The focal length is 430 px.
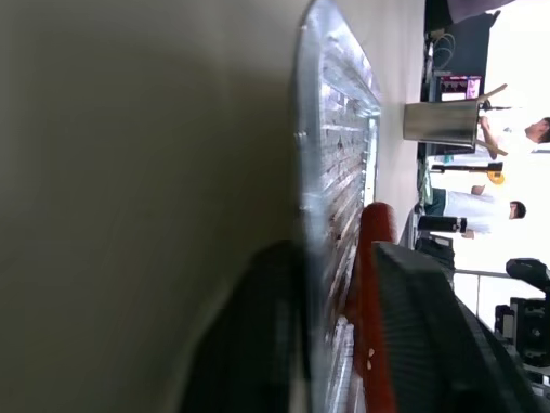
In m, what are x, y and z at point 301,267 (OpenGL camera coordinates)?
(0.005, -0.011, -0.079)

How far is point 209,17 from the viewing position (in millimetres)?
92

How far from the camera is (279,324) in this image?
0.207 feet

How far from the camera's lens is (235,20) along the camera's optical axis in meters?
0.099

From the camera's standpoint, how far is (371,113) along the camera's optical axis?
190mm

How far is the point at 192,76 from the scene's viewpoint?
0.089 m

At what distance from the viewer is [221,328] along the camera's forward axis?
6.7 centimetres

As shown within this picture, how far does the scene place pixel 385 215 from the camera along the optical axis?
0.162 meters

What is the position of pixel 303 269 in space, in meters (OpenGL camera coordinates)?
(0.005, -0.012, -0.079)

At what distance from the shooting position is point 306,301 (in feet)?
0.257

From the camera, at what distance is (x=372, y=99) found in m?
0.186
